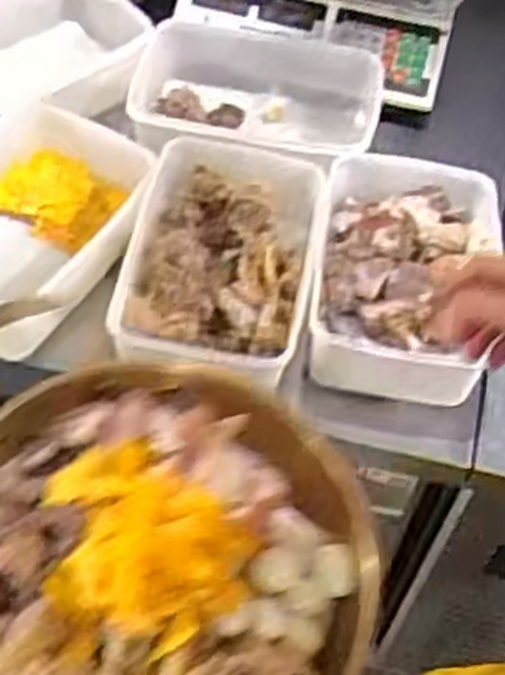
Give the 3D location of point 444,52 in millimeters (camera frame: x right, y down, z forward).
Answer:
(218, -321, 1165)

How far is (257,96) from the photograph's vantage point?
45.53 inches

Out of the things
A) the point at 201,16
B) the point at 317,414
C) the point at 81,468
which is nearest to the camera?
the point at 81,468

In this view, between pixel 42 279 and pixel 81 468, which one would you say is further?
pixel 42 279

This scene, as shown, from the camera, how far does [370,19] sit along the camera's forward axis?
117.6 cm

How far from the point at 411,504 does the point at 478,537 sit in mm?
99

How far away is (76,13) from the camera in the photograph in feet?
3.840

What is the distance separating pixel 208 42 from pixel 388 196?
277 mm

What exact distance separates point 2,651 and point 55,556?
0.065m

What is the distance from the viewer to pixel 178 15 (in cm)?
113.9

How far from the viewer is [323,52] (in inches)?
45.74

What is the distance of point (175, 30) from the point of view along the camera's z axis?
1.111 meters

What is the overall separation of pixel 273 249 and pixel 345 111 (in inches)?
10.19

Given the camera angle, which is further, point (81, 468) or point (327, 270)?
point (327, 270)

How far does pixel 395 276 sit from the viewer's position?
985mm

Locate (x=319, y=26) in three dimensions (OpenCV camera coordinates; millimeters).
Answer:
(76, -352, 1173)

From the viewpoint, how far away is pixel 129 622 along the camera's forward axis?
51.5 centimetres

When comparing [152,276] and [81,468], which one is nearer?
[81,468]

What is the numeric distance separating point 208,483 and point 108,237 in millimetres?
452

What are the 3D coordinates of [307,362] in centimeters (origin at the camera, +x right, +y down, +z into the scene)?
(5.2, 2.5, 92.8)

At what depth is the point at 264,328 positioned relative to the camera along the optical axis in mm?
909

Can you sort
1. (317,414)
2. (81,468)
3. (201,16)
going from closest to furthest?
(81,468) < (317,414) < (201,16)

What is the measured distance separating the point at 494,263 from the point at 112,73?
0.577 metres
